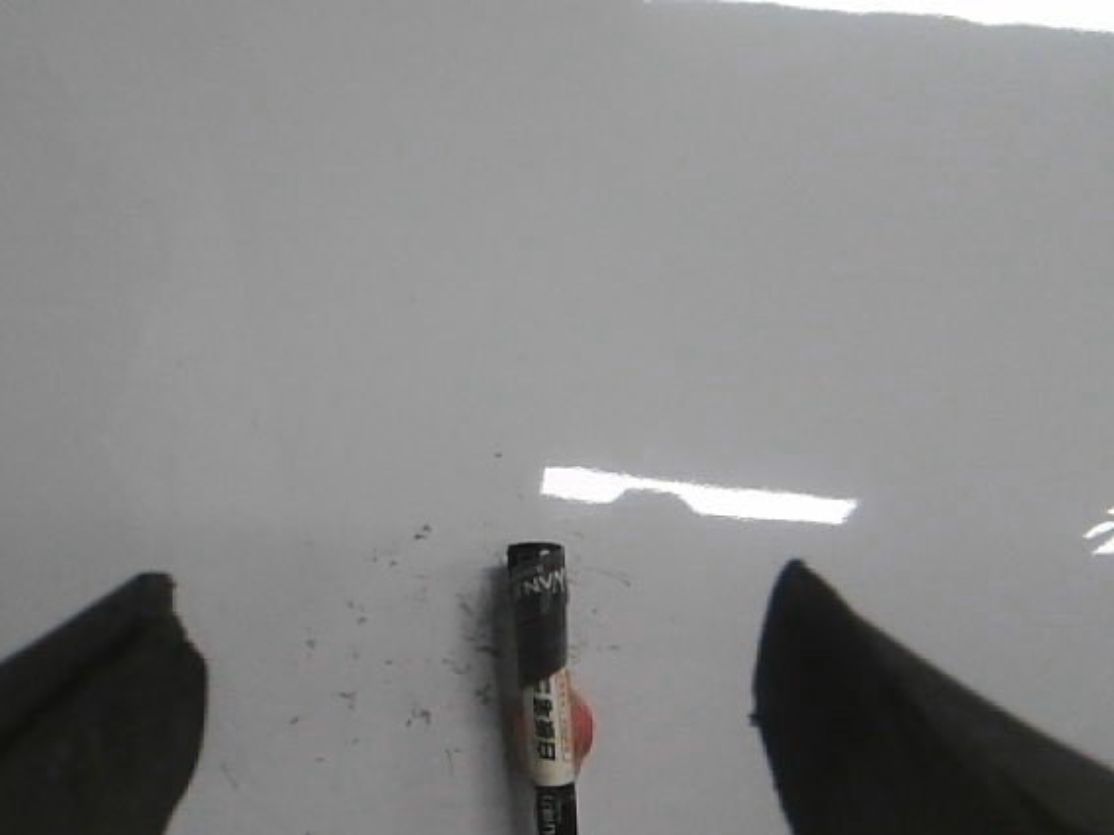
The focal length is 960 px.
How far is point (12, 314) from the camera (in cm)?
39.3
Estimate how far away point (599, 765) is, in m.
0.37
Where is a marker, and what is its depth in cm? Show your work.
Pixel: (536, 563)
Opposite edges: (526, 743), (572, 739)
Span in the image = √((572 − 526)² + (743 − 739)²) = 46 px
Actual span ≈ 1.6 cm
Depth = focal length × actual span / span in the image = 960 × 1.6 / 46 = 33.4 cm
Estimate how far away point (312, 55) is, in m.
0.40
